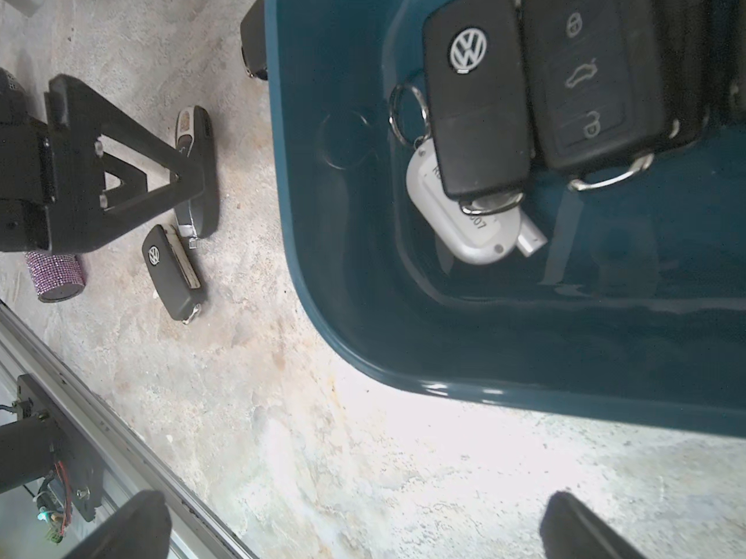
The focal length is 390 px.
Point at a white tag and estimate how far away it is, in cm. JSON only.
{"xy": [449, 218], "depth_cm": 15.9}
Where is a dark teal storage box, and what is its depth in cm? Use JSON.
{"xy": [293, 218], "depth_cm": 14.2}
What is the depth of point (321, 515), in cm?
23.4
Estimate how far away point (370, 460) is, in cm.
21.1
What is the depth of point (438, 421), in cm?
18.8
